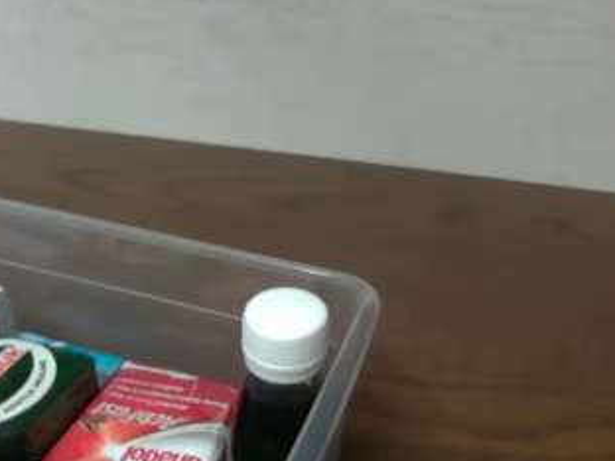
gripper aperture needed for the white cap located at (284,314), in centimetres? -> 2.7 centimetres
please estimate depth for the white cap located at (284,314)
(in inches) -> 8.5 inches
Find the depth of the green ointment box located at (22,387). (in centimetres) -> 25.9 centimetres
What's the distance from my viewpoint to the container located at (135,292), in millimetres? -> 309 millimetres
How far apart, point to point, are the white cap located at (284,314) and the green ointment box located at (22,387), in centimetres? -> 12.5 centimetres
